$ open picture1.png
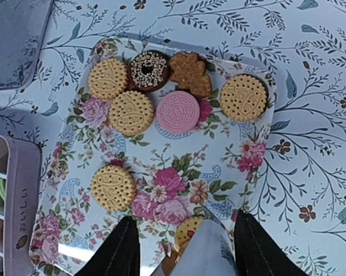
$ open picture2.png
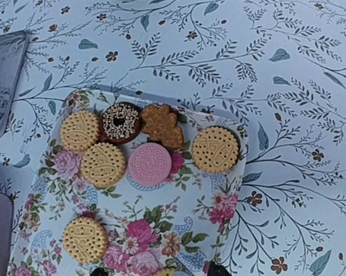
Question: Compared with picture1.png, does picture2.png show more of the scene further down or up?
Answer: up

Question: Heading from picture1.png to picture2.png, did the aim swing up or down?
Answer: up

